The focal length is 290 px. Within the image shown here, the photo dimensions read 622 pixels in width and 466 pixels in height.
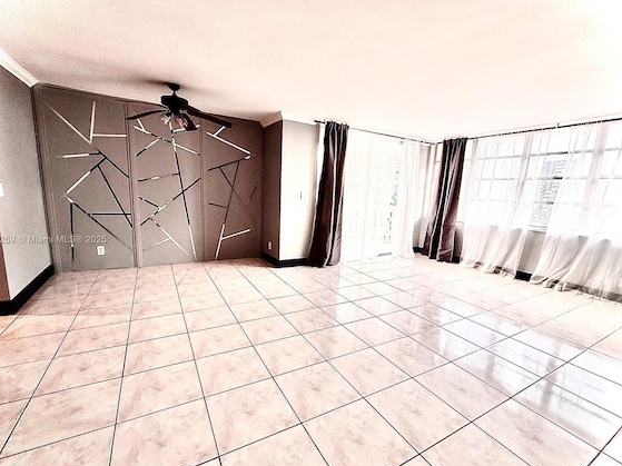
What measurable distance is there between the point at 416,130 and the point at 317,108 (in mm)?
1976

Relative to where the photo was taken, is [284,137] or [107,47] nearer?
[107,47]

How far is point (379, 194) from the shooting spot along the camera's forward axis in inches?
213

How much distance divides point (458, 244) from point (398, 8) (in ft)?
15.4

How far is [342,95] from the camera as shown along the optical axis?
3.35 m

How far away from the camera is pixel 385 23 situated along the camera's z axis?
6.26 ft

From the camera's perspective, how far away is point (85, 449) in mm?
1404

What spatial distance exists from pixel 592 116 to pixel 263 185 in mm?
4731

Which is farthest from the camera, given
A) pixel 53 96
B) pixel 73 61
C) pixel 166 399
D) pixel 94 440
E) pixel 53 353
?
pixel 53 96

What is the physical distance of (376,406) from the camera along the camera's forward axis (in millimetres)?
1715

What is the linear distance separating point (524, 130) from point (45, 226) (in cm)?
690

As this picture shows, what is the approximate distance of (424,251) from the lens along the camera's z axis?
6031 millimetres

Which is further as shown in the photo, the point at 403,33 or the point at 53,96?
the point at 53,96

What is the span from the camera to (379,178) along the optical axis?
537cm

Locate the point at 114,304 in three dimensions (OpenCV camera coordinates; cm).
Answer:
(-203, 74, 304)

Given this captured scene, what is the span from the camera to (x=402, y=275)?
448 centimetres

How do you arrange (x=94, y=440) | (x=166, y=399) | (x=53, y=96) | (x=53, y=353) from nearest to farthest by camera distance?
1. (x=94, y=440)
2. (x=166, y=399)
3. (x=53, y=353)
4. (x=53, y=96)

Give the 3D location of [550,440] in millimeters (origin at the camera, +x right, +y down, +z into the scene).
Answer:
(1319, 1145, 1506)

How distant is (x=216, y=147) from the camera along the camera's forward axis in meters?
4.68

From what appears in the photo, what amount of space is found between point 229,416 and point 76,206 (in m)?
3.78

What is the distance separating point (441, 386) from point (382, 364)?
421 millimetres

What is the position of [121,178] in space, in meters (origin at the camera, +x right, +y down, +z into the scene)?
(-2.62, -0.75, 4.13)

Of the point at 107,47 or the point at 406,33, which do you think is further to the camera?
the point at 107,47
